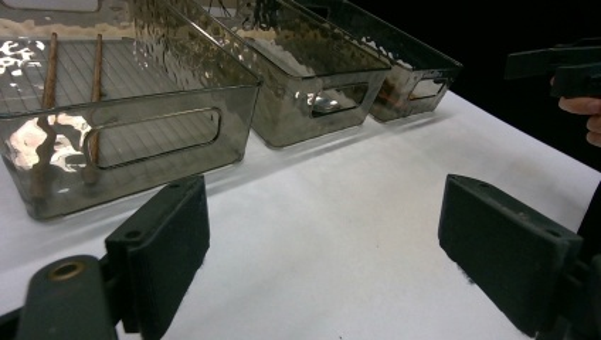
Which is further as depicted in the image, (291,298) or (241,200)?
(241,200)

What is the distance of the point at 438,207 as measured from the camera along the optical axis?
30.3cm

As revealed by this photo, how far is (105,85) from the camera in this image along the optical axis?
0.971 ft

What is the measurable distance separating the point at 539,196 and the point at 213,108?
1.308ft

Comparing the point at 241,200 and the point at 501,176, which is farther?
the point at 501,176

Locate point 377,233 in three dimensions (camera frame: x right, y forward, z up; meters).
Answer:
(0.063, 0.253, -0.052)

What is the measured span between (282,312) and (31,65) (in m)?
0.322

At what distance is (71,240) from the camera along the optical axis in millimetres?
177

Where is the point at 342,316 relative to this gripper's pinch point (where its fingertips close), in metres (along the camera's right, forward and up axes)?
(0.016, 0.076, -0.083)

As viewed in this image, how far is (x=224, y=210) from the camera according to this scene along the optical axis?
0.226 meters

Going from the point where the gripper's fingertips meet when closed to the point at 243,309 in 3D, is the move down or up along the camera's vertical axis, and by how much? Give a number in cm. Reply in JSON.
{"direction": "down", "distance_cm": 7.3}

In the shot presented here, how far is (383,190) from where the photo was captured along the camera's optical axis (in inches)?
11.75

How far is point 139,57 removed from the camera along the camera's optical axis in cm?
35.3

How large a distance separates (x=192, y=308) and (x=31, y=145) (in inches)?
4.54

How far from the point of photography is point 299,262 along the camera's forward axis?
21.1cm

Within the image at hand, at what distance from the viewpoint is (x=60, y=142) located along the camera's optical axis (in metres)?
0.156

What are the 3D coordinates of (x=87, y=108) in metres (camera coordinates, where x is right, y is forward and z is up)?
(-0.107, 0.154, 0.031)

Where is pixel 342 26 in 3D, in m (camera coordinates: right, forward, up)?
(0.080, 0.588, 0.277)

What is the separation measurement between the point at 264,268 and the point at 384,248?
0.100 m

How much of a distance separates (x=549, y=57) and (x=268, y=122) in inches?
11.20

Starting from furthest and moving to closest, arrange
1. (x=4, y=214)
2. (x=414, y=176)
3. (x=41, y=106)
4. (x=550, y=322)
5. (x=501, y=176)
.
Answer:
(x=501, y=176) → (x=414, y=176) → (x=41, y=106) → (x=4, y=214) → (x=550, y=322)

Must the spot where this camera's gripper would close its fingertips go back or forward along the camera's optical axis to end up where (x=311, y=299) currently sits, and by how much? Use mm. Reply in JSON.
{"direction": "forward", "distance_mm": 79}

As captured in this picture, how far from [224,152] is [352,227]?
11.9 centimetres

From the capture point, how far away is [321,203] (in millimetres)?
261

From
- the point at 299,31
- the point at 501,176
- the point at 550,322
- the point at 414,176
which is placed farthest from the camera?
the point at 299,31

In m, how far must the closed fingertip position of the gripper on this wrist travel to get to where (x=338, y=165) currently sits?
0.197
